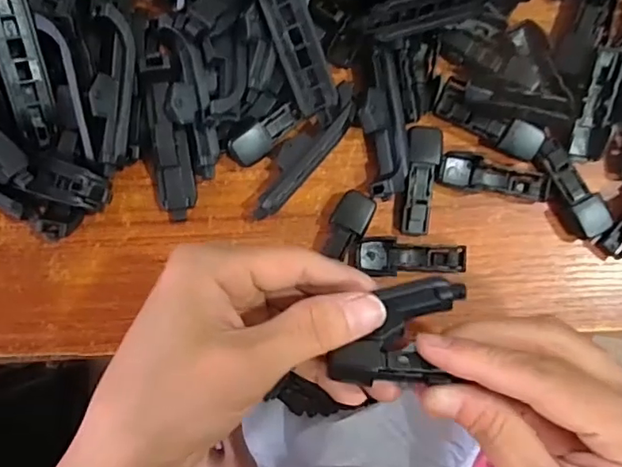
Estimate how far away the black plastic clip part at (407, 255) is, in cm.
26.3
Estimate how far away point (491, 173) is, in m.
0.26
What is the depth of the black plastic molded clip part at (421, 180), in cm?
26.3
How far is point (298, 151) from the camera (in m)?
0.25
